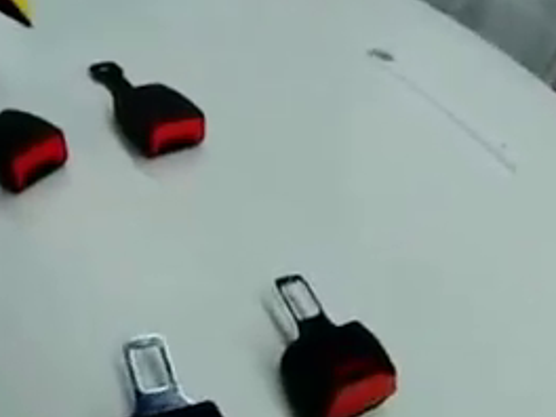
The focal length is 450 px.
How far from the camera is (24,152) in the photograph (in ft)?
0.822

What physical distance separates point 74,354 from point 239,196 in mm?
158

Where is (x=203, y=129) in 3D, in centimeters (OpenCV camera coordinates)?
(-5.4, -6.0, 32.7)

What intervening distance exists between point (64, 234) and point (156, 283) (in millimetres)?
67

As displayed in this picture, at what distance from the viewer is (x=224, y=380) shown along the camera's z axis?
0.693ft

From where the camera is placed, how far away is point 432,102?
550 millimetres

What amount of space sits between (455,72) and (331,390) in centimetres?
64.7

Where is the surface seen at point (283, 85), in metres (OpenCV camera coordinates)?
(0.009, -0.129, 0.456)

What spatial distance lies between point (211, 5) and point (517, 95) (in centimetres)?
56.5

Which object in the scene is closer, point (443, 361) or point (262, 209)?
point (443, 361)

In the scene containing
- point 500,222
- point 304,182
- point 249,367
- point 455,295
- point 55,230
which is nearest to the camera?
point 249,367

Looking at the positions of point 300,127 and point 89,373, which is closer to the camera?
point 89,373

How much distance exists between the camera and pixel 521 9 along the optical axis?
162.0 cm

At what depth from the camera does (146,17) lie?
519 millimetres

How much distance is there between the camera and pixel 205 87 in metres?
0.413

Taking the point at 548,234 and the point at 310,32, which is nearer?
the point at 548,234

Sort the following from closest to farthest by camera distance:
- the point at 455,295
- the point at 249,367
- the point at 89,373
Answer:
1. the point at 89,373
2. the point at 249,367
3. the point at 455,295

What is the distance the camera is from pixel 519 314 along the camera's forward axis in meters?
0.314

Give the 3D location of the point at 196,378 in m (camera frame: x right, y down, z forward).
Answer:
(-0.039, 0.084, 0.207)

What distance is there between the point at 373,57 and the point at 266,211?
0.395 meters

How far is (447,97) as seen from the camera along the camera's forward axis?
0.582 meters

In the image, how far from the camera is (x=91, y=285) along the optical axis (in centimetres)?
22.7

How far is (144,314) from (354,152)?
0.246 meters
